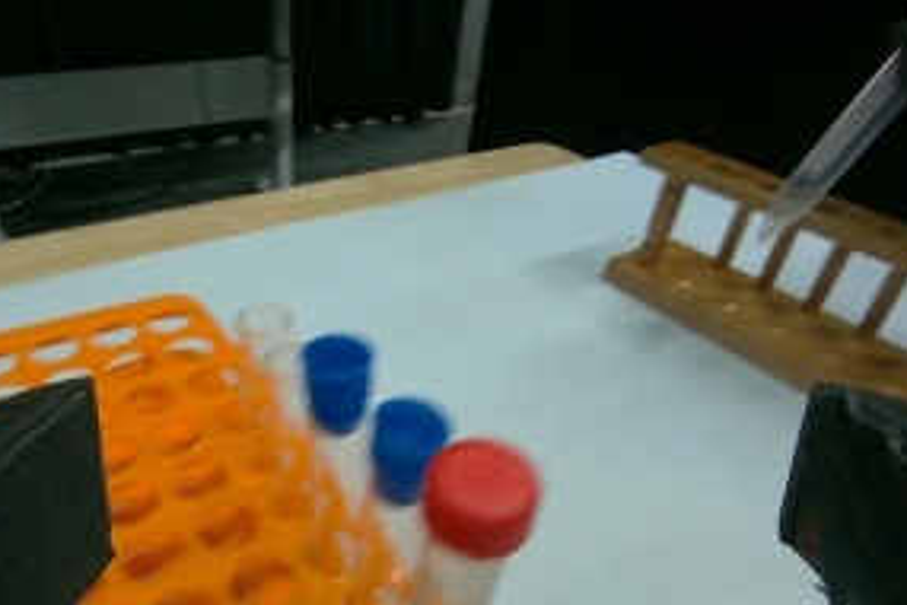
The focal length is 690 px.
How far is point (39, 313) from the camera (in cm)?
36.4
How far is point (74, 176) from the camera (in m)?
2.00
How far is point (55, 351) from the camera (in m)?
0.27
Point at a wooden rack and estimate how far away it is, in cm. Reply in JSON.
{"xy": [778, 326], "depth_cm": 38.4}
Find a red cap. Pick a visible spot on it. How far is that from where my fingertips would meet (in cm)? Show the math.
Where the fingertips would meet: at (437, 425), depth ≈ 11.4 cm
Red cap: at (485, 488), depth ≈ 12.1 cm
Ahead = object depth - fingertip depth = 12.1 - 11.4 = 0.7 cm
Right of the fingertips ≈ 0.9 cm
Down from the fingertips ≈ 1.2 cm
Straight-line distance = √(ahead² + right² + down²) = √(0.7² + 0.9² + 1.2²) = 1.7 cm
